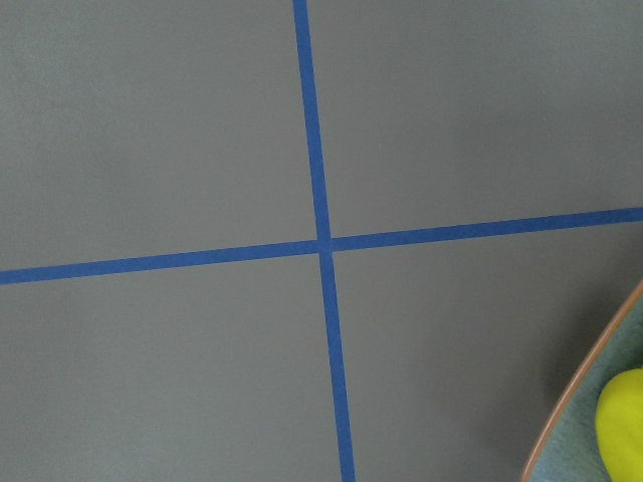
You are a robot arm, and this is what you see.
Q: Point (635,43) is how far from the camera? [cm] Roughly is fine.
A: 33 cm.
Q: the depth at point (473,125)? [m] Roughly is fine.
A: 0.34 m.
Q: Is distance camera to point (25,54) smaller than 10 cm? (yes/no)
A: No.
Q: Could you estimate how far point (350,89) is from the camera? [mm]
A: 337 mm.
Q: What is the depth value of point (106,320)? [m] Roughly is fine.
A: 0.34 m.
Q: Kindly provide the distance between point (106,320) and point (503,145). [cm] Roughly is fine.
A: 32 cm.
